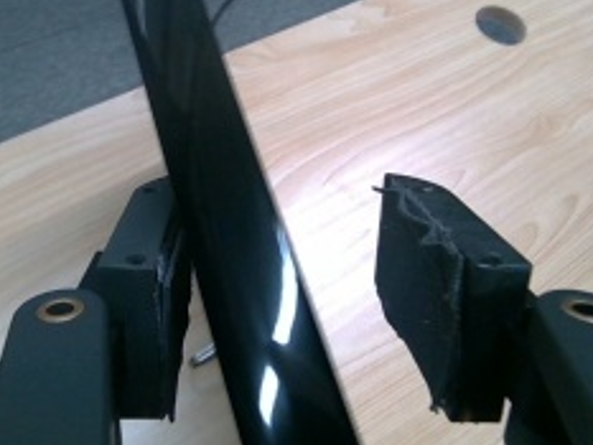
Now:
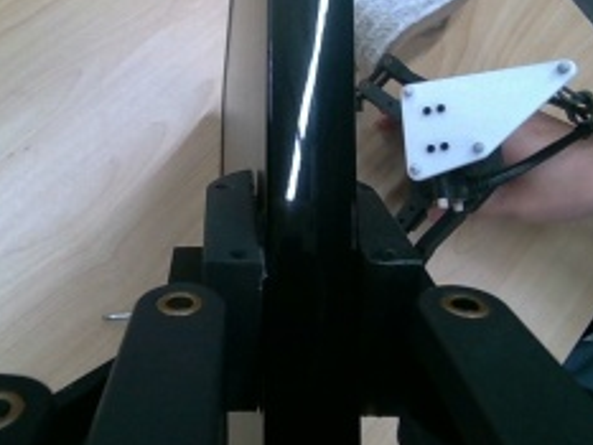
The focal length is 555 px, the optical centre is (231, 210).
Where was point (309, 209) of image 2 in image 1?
moved
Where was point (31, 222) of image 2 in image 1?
hidden
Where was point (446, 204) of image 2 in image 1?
out of view
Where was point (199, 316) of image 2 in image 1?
on the gripper
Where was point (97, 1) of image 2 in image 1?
[475, 121]
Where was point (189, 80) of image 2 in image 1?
[555, 192]
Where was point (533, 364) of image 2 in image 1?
on the gripper
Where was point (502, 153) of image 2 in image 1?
out of view
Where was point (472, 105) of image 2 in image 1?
out of view
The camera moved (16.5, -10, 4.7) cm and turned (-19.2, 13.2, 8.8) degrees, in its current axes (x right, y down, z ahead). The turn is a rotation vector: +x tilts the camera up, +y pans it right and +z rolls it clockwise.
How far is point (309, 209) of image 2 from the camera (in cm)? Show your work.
Match in image 1: it moved, so can't triangulate
Depth by eye ≈ 8.2 cm
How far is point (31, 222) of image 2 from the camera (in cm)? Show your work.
Match in image 1: hidden, so can't triangulate
Depth by eye ≈ 34.8 cm
